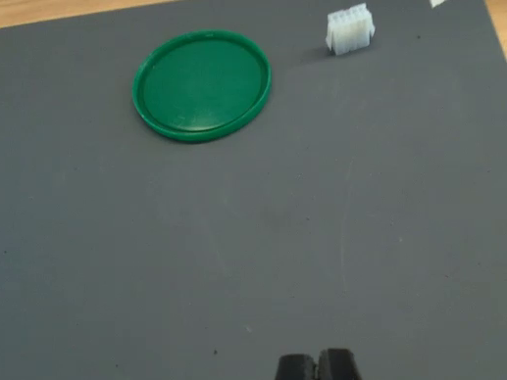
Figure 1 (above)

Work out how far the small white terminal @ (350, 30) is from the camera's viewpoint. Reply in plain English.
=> The small white terminal @ (350, 30) sits 37.1 centimetres from the camera.
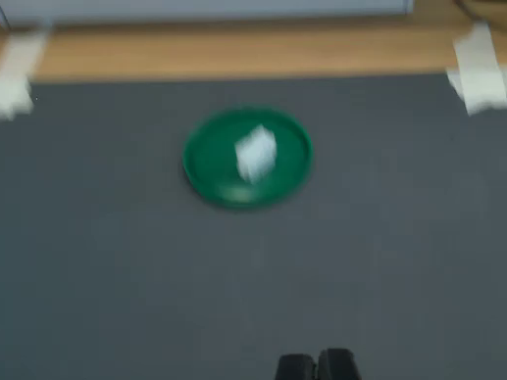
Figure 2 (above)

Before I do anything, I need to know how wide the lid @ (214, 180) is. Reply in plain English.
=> A grasp on the lid @ (214, 180) requires a jaw opening of about 8.9 centimetres.
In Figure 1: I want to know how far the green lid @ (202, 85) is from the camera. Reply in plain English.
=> Along the camera's viewing axis, the green lid @ (202, 85) is 37.9 centimetres out.
